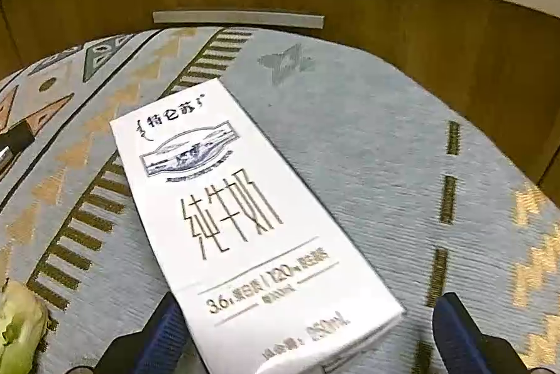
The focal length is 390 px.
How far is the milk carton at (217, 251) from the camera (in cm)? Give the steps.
True size ≈ 5.4 cm
Edge pixels: (169, 287), (306, 185)
Size in pixels = √((306 - 169)² + (287 - 185)²) = 171 px
Depth = focal length × true size / size in pixels = 390 × 5.4 / 171 = 12.3 cm
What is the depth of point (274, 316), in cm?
9.9
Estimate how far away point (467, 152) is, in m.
0.184
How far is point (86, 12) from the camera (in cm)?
28.4
